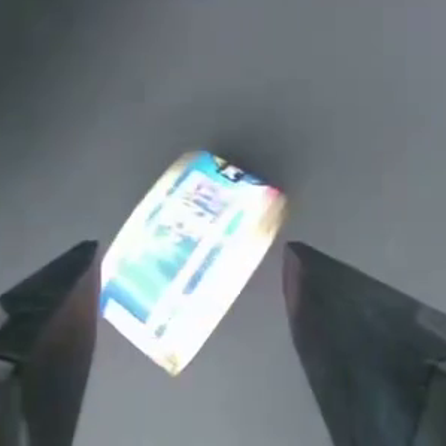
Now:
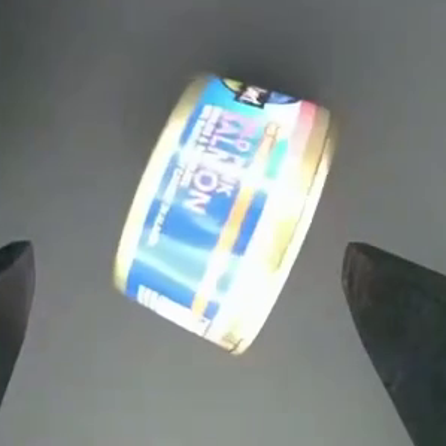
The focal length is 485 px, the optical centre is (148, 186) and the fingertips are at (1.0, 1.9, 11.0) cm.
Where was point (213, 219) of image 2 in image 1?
[178, 256]
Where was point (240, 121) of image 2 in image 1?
[216, 188]
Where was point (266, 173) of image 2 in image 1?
[225, 231]
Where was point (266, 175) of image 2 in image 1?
[225, 232]
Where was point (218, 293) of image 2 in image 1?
[168, 318]
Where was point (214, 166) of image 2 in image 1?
[188, 216]
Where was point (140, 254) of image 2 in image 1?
[118, 274]
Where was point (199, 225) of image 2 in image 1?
[167, 259]
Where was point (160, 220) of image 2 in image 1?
[139, 249]
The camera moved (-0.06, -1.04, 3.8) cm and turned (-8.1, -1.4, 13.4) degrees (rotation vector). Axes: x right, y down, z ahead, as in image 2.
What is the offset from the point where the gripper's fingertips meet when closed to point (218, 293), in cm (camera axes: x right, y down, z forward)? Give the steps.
Same point in image 1: (168, 318)
Lens distortion: small
Without the rotation = (168, 318) rotated by (8.1, 1.4, -13.4) degrees = (201, 238)
Disparity in y = 238 - 293 = -55 px
Pixels from centre = 238 - 186 = 52 px
Depth = (focal length * move down - pixels from centre * move ahead) / disparity = (485 * (-1.04) - 52 * 3.8) / (-55) = (-504.4 - 197.6) / (-55) = -702 / (-55) = 12.8 cm
Right of the camera = (x - centre x) * depth / focal length = (218 - 148) * 12.8 / 485 = 1.8 cm
Down from the camera = (y - centre y) * depth / focal length = (293 - 186) * 12.8 / 485 = 2.8 cm
Offset = (right, down, depth) - fingertips = (1.8, 2.8, 12.8) - (1.0, 1.9, 11.0) = (0.8, 0.9, 1.8) cm
Between the fingers? maybe
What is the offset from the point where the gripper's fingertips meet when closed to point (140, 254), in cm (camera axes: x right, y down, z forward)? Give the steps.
Same point in image 1: (118, 274)
Lens distortion: small
Without the rotation = (118, 274) rotated by (8.1, 1.4, -13.4) degrees = (143, 208)
Disparity in y = 208 - 254 = -46 px
Pixels from centre = 208 - 186 = 22 px
Depth = (focal length * move down - pixels from centre * move ahead) / disparity = (485 * (-1.04) - 22 * 3.8) / (-46) = (-504.4 - 83.6) / (-46) = -588 / (-46) = 12.8 cm
Right of the camera = (x - centre x) * depth / focal length = (140 - 148) * 12.8 / 485 = -0.2 cm
Down from the camera = (y - centre y) * depth / focal length = (254 - 186) * 12.8 / 485 = 1.8 cm
Offset = (right, down, depth) - fingertips = (-0.2, 1.8, 12.8) - (1.0, 1.9, 11.0) = (-1.2, -0.1, 1.8) cm
Between the fingers? no
